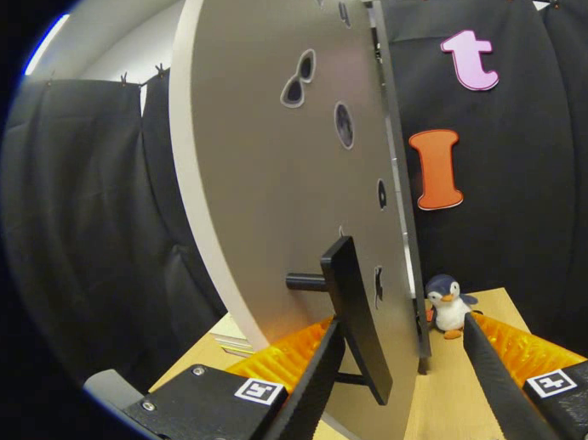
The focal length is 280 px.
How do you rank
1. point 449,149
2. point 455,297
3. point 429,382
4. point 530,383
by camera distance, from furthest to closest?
1. point 449,149
2. point 455,297
3. point 429,382
4. point 530,383

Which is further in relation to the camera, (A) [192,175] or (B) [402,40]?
(B) [402,40]

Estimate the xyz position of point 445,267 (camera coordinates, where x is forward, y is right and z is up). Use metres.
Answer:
(0.863, 0.519, -0.206)

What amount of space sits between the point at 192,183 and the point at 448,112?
0.88 m

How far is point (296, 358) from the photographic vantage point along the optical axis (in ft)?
0.37

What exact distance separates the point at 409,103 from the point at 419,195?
1.168ft

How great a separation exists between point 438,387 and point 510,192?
724 mm

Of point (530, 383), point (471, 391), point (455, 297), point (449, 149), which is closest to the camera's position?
point (530, 383)

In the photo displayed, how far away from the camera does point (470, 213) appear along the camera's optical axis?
0.77 m

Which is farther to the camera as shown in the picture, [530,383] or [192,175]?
[192,175]

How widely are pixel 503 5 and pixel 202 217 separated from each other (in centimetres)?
121.4

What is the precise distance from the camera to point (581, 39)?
338 millimetres

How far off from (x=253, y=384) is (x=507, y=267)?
1019mm

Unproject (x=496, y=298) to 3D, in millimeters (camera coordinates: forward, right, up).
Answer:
(719, 647, -327)

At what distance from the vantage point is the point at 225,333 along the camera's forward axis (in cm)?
78.3

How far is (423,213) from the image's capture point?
0.84 metres

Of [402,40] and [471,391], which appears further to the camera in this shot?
[402,40]

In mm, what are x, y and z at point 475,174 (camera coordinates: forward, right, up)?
(732, 563, 166)

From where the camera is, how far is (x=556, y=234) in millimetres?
640

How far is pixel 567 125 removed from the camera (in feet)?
1.74

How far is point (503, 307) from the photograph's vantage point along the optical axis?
0.66m

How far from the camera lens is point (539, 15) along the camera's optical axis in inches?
16.87

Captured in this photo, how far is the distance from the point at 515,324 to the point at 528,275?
0.31 meters
